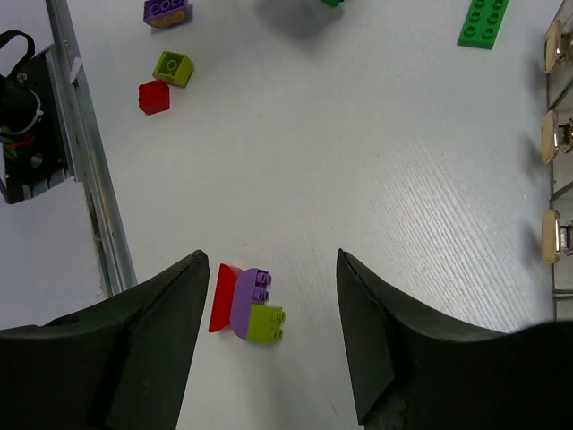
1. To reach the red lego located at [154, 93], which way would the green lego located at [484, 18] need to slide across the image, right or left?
left
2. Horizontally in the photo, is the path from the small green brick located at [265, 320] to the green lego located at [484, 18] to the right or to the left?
right
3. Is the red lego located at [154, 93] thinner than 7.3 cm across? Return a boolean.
true
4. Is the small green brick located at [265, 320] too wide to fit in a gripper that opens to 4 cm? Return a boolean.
false
